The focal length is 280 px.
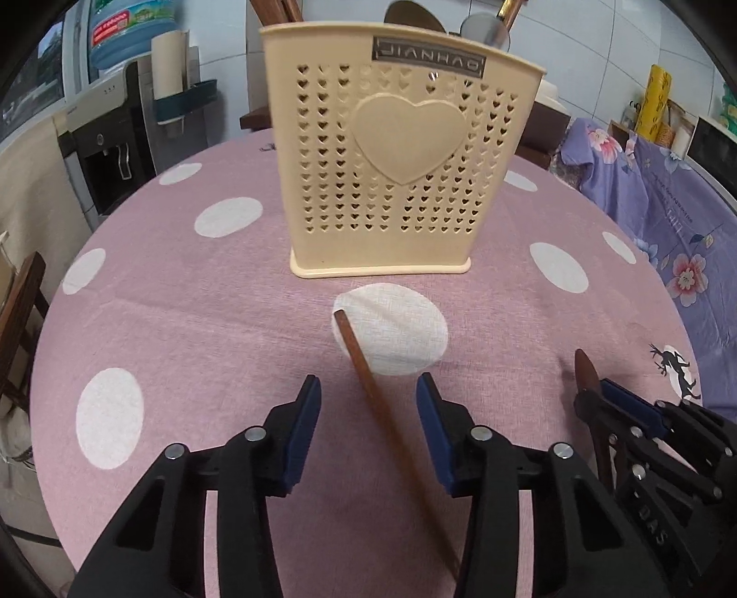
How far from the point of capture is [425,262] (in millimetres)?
194

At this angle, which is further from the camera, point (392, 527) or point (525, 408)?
point (525, 408)

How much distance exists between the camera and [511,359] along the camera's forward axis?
0.515 feet

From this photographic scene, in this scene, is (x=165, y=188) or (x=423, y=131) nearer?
(x=423, y=131)

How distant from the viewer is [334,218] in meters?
0.16

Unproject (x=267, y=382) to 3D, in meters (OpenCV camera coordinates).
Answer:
(-0.054, 0.039, 0.139)

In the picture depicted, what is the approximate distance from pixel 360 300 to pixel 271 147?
1.079ft

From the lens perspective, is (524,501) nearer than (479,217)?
Yes

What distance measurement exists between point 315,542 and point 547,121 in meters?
0.76

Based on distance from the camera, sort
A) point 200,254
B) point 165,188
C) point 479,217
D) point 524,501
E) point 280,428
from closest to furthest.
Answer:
point 280,428
point 524,501
point 479,217
point 200,254
point 165,188

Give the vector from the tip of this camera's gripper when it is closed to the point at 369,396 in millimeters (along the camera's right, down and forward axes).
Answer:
(0, 10, 8)

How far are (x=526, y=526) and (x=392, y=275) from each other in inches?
7.05

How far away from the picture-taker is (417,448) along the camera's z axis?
0.12m

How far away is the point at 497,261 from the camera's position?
0.22 metres

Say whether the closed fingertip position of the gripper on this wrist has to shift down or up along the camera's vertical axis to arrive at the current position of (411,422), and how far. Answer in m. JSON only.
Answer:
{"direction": "down", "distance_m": 0.022}

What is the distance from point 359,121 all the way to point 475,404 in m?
0.15

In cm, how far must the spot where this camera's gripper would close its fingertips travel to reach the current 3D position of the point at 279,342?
5.9

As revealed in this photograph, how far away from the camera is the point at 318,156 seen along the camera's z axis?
122 mm

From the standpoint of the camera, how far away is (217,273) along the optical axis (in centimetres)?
18.6

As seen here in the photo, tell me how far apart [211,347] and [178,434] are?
0.185 ft

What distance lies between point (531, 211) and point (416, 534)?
34.1cm

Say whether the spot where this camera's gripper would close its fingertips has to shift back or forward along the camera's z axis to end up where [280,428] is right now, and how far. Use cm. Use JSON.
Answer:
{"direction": "back", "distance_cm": 5.0}

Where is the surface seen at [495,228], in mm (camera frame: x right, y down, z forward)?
(123, -78, 249)

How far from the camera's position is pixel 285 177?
131 millimetres

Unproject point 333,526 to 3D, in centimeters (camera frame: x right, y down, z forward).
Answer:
(-1.6, 9.6, 9.6)

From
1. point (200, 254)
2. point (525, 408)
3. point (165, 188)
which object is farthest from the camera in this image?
point (165, 188)

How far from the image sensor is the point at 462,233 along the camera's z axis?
176 millimetres
